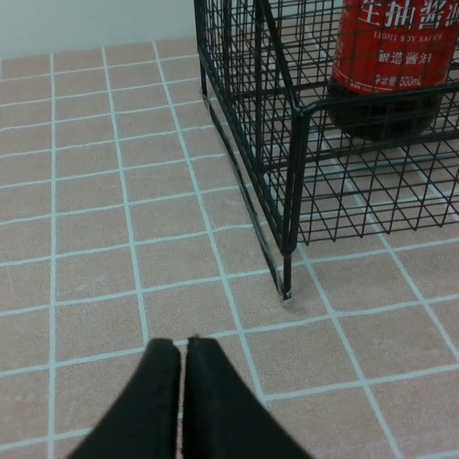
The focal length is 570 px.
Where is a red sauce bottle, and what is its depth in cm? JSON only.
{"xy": [398, 34], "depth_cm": 30.2}
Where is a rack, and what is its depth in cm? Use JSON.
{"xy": [342, 187], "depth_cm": 35.3}
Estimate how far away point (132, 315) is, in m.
0.31
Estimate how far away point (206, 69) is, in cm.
44.0
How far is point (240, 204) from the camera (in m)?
0.37
